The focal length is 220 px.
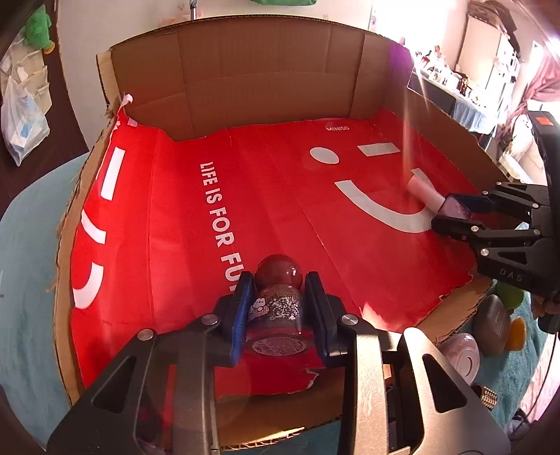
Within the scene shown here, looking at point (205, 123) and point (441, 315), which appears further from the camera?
point (205, 123)

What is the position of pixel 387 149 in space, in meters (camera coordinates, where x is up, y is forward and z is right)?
(0.094, 0.241, 0.140)

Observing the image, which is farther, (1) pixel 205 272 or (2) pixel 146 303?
(1) pixel 205 272

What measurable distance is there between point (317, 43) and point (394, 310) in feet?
0.87

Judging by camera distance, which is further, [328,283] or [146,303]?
[328,283]

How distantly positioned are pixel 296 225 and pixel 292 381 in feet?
0.34

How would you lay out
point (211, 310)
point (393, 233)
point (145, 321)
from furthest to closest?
point (393, 233) > point (211, 310) > point (145, 321)

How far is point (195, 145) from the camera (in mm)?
214

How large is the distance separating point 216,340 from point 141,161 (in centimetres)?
15.9

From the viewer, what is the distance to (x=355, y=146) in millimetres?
236

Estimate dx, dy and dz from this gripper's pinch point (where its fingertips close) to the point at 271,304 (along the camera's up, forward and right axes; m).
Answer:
(-0.002, -0.037, -0.003)

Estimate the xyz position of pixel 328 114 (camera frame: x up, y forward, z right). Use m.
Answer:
(0.147, 0.262, 0.069)

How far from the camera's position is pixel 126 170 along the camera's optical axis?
0.14 metres

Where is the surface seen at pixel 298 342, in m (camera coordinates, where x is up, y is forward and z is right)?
(-0.052, 0.085, 0.009)

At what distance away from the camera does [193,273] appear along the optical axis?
128 millimetres

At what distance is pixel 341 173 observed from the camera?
0.651 ft

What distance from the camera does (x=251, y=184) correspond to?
180 mm

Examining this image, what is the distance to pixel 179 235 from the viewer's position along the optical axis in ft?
0.46

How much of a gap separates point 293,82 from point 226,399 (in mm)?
288

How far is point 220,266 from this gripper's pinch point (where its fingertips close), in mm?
37

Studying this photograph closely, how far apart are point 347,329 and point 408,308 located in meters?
0.08

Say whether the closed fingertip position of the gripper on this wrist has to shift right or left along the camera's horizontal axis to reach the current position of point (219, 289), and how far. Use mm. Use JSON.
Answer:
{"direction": "left", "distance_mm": 35}

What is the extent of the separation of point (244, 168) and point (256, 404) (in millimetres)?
183

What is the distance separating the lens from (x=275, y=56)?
0.587ft

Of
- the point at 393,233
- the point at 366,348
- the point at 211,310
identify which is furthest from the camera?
the point at 393,233

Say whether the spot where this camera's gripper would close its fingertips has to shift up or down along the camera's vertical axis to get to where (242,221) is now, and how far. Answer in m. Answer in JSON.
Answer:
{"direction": "up", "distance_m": 0.037}

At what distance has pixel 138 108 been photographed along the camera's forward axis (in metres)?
0.17
